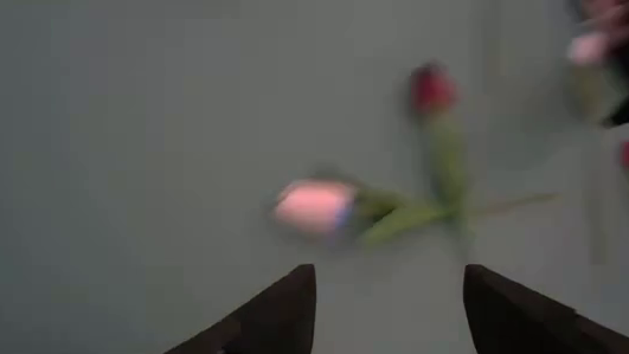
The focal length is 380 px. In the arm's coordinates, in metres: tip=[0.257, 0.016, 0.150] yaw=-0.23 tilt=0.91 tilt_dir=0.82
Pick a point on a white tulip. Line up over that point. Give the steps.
White tulip: at (315, 204)
Going straight down, the gripper lands at: (234, 333)
Gap right in the picture ≈ 0.040 m
Gap up in the picture ≈ 0.088 m
Picture right, in the arm's axes = (cos(yaw), sin(yaw)) = (cos(-0.23), sin(-0.23)) = (0.974, -0.228)
Picture up, in the arm's axes = (-sin(yaw), cos(yaw)) = (0.228, 0.974)
Move = gap right · picture right + gap up · picture up = 0.040 · (0.974, -0.228) + 0.088 · (0.228, 0.974) = (0.059, 0.077) m
Target = tip + move = (0.257, 0.016) + (0.059, 0.077) = (0.316, 0.093) m
Distance to move = √(0.059² + 0.077²) = 0.097 m
Already lined up (within 0.02 m)? 0.097 ≥ 0.02, so no
